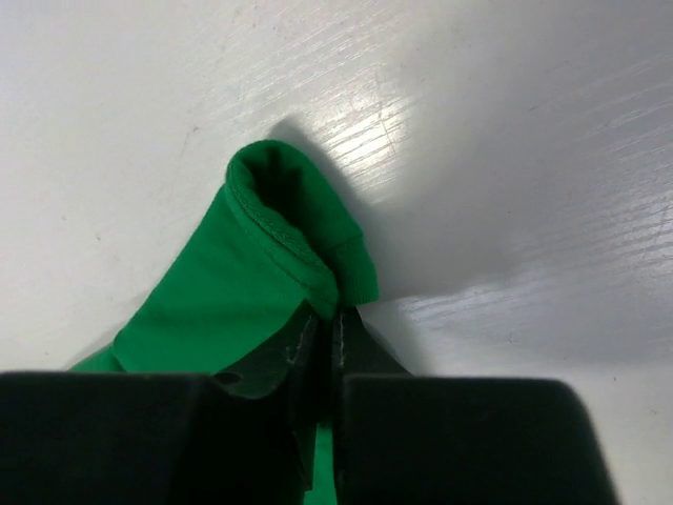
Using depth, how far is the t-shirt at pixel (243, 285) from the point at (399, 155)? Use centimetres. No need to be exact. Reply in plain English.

The distance from the t-shirt at pixel (243, 285) to the point at (399, 155) is 7 centimetres.

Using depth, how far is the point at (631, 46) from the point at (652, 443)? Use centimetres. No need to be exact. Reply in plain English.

The distance from the point at (631, 46) to the point at (652, 443) is 13 centimetres.

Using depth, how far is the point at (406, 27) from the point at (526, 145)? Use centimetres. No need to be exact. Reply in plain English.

The distance from the point at (406, 27) to the point at (526, 145) is 4 centimetres.

